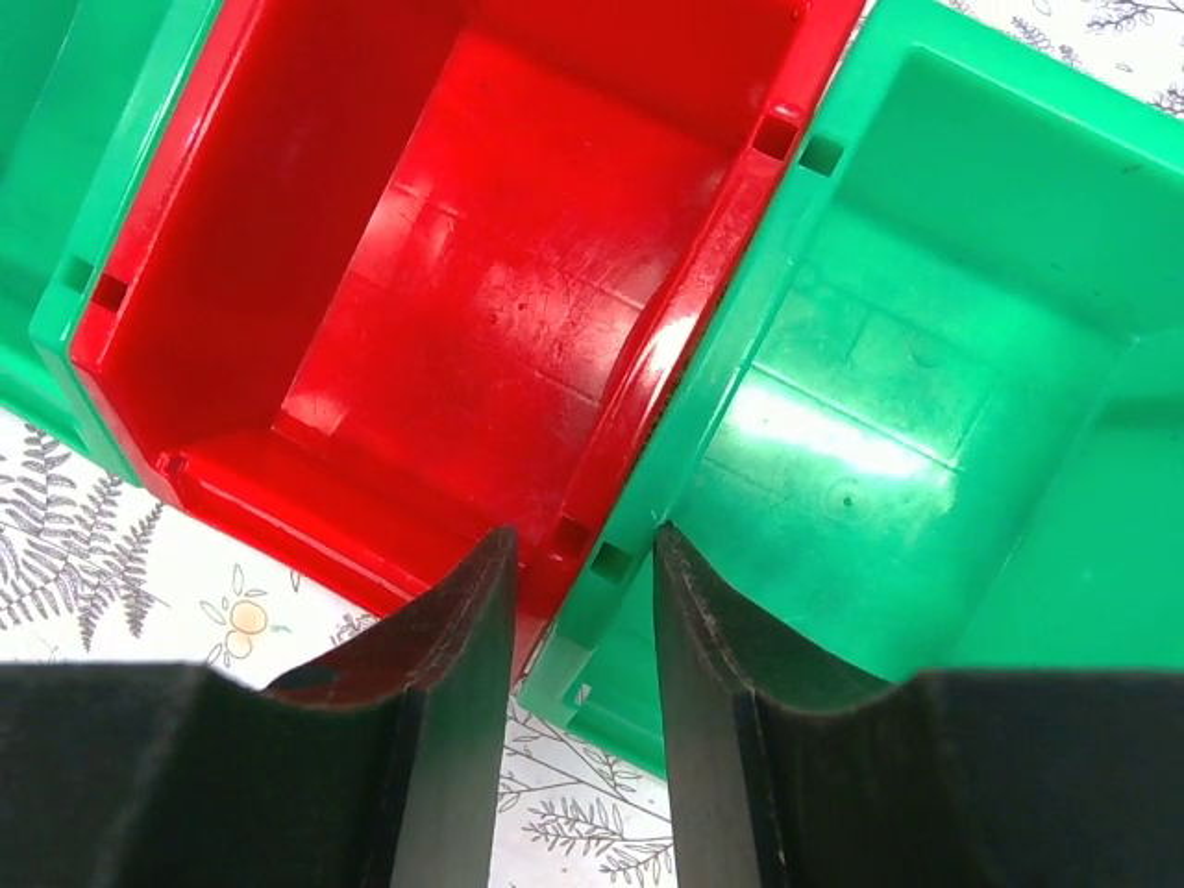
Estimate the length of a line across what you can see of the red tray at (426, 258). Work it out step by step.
Actual size ≈ 11.8 cm
Edges: (185, 95), (691, 341)
Size in pixels = √((691 - 185)² + (341 - 95)²) = 563 px
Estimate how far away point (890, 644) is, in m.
0.21
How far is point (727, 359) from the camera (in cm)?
14.3
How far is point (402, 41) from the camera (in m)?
0.20
